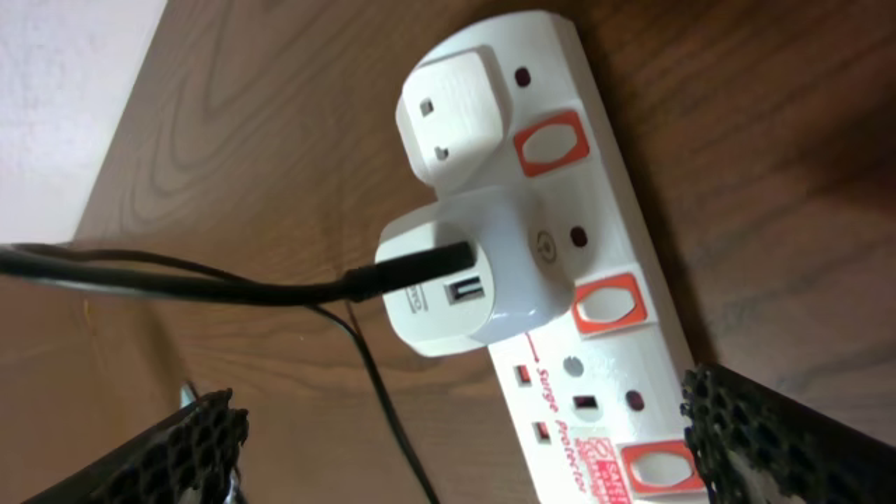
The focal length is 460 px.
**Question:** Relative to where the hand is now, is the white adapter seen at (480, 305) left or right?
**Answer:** right

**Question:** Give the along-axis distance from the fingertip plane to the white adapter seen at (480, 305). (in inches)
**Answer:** about 1.6 inches

